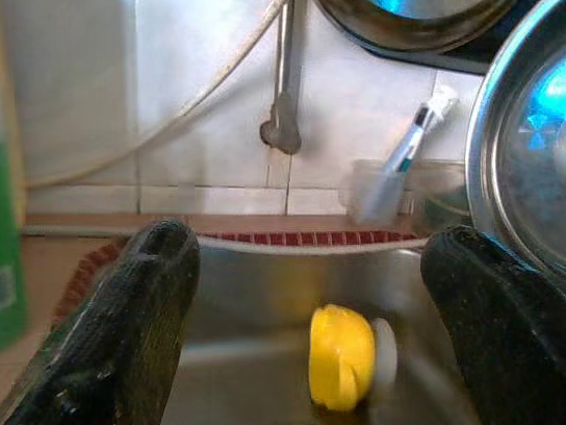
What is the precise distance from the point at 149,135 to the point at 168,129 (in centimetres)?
2.5

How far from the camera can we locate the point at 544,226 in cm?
18.1

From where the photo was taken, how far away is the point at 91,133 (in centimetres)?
46.1

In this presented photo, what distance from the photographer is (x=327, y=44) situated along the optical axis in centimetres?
50.0

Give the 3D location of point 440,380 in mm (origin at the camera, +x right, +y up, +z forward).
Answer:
(182, -194, 485)

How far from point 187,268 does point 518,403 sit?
0.067m

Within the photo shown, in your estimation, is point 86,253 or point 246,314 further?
point 246,314

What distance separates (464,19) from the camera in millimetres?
464

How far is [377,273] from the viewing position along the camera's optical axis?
1.698ft

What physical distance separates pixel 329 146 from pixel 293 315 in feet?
0.717

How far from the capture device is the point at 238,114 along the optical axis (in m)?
0.499

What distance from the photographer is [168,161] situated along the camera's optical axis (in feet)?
1.626

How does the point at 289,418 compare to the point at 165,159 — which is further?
the point at 165,159

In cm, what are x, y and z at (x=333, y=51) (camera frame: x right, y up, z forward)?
(6.0, 19.3, 50.5)

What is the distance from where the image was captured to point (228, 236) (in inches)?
18.80

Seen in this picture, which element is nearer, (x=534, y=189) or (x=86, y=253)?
(x=534, y=189)

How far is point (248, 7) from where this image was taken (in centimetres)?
46.4

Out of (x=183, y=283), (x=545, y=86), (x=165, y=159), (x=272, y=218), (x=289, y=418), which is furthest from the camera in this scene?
(x=272, y=218)

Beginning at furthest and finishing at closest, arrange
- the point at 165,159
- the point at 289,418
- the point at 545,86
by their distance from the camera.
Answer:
the point at 165,159, the point at 289,418, the point at 545,86

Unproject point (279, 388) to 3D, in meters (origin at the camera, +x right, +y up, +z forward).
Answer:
(-0.004, -0.201, 0.480)

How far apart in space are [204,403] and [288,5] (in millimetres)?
434

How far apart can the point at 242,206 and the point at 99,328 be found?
1.578 ft

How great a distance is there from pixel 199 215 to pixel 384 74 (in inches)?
11.54
